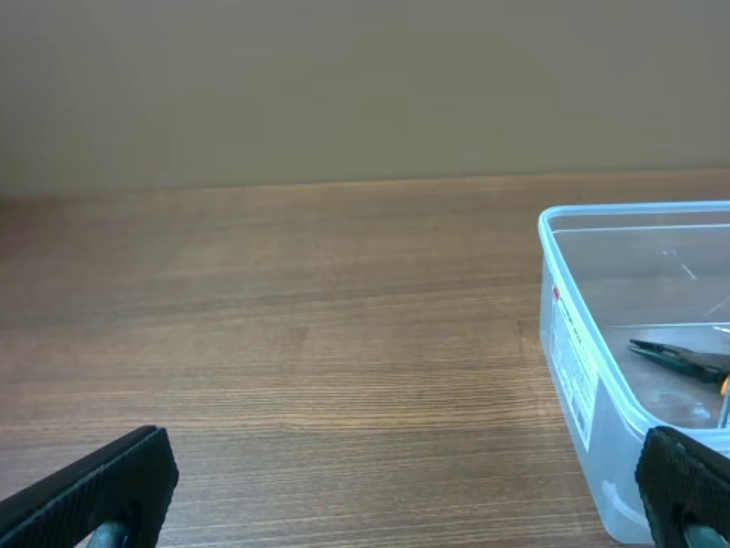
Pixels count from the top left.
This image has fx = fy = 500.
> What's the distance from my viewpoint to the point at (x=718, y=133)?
56.1 centimetres
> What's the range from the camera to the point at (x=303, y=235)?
51.4 centimetres
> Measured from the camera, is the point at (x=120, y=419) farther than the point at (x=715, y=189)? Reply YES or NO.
NO
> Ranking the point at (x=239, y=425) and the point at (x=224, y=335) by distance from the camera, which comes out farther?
the point at (x=224, y=335)
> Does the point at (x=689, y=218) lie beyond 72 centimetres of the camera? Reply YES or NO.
NO
